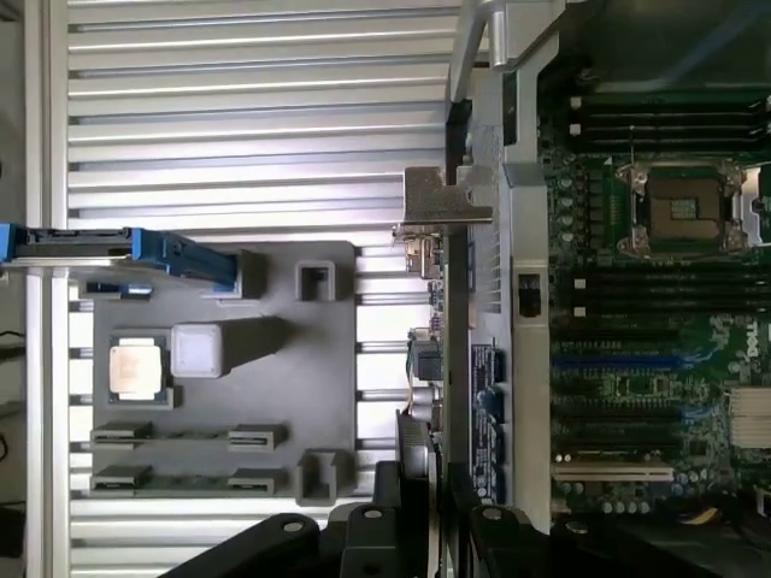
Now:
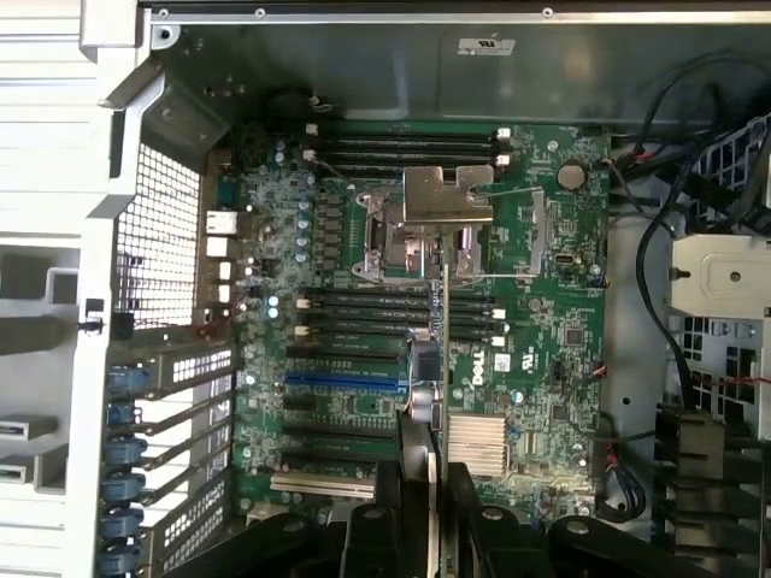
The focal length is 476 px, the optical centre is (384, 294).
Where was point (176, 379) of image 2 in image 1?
hidden
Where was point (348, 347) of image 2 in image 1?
[616, 327]
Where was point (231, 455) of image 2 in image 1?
hidden
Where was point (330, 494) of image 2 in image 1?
[615, 479]
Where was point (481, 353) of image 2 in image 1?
[754, 324]
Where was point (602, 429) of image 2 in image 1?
out of view
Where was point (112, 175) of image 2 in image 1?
[506, 142]
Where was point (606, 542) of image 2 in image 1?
on the gripper
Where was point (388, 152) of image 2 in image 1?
[645, 124]
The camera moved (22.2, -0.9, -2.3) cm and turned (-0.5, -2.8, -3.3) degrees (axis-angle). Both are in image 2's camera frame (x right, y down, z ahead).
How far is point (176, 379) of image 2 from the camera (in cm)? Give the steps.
Match in image 1: hidden, so can't triangulate
Depth by eye ≈ 29.6 cm
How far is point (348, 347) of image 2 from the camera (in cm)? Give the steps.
Match in image 1: (616, 327)
Lens distortion: small
Without the rotation = (616, 327) rotated by (0.5, 2.8, 3.3) degrees = (643, 338)
Disparity in x = 643 − 348 = 295 px
Pixels from centre = 643 − 384 = 259 px
Depth = (focal length × move right − pixels from centre × move ahead) ÷ disparity = (476 × 22.2 − 259 × (-2.3)) ÷ 295 = (10567.2 − (-595.7)) ÷ 295 = 11162.9 ÷ 295 = 37.8 cm
